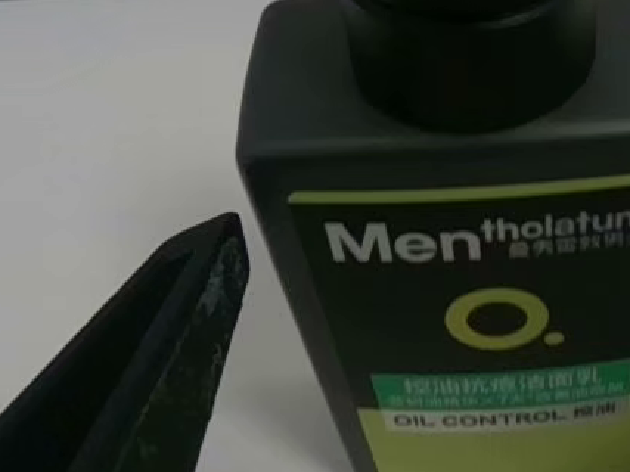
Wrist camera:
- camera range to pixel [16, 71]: 32 cm
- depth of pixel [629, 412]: 16 cm
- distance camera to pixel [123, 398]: 9 cm
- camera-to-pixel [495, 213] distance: 12 cm
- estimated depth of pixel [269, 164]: 12 cm
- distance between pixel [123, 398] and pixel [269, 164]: 4 cm
